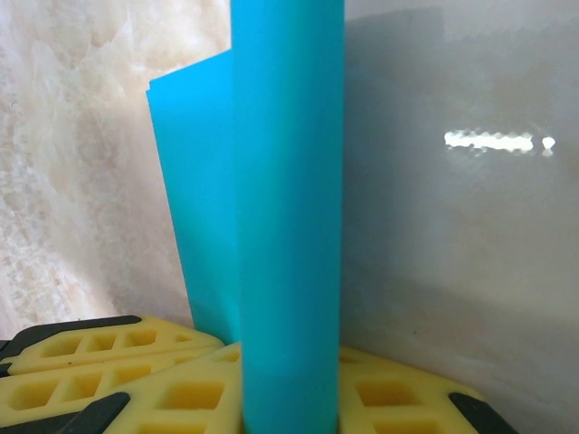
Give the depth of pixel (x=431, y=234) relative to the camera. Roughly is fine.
6 cm.
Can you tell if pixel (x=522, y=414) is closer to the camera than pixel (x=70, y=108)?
Yes.
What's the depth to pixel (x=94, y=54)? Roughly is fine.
13 cm.
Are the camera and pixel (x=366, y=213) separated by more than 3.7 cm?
Yes.
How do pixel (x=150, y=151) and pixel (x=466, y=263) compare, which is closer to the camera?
Pixel (x=466, y=263).
